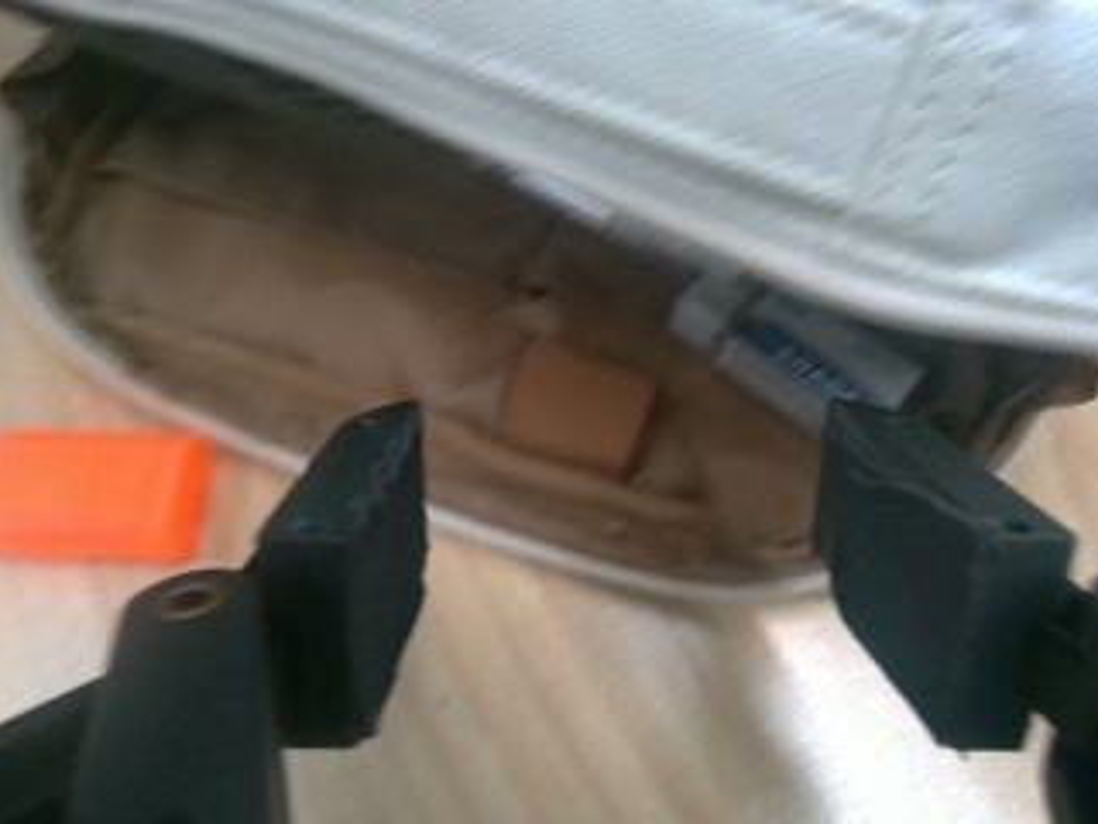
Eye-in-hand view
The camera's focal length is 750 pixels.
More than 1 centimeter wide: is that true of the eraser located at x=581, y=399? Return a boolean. true
